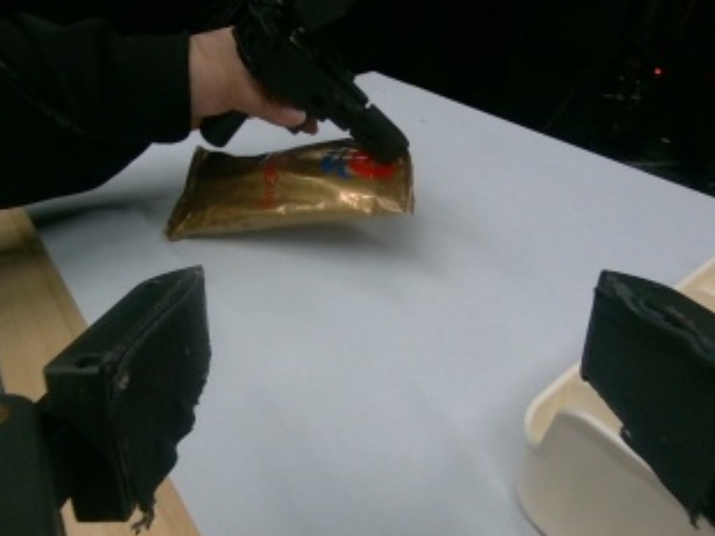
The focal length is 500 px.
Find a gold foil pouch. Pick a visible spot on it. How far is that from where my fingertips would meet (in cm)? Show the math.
Where the fingertips would meet: at (385, 304), depth ≈ 11.2 cm
Gold foil pouch: at (318, 182), depth ≈ 36.5 cm
Forward = object depth − fingertip depth = 36.5 − 11.2 = 25.3 cm
Right of the fingertips ≈ -2.9 cm
Down from the fingertips ≈ -7.4 cm
Total distance = √(forward² + right² + down²) = √(25.3² + (-2.9)² + (-7.4)²) = 26.5 cm
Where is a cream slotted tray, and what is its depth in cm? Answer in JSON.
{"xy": [598, 504], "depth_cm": 17.2}
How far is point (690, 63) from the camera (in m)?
1.75
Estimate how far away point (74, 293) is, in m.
0.34
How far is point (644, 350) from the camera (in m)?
0.08
